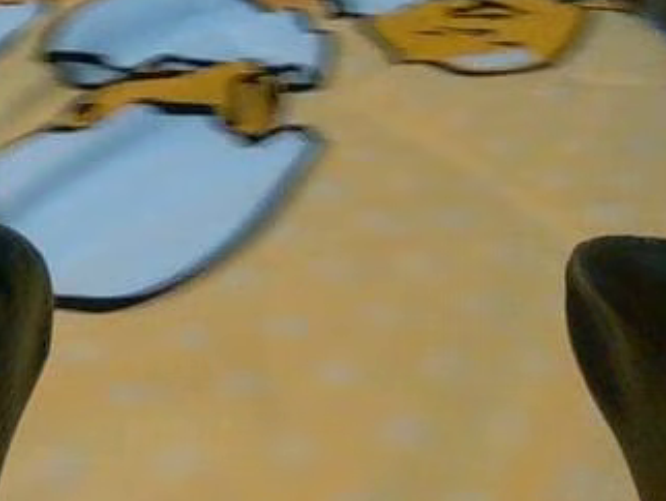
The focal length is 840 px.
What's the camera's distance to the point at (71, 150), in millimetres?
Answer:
295 mm.
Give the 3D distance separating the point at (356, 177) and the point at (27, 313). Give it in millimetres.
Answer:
217 mm.
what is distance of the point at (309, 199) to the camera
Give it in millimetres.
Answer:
289 mm.
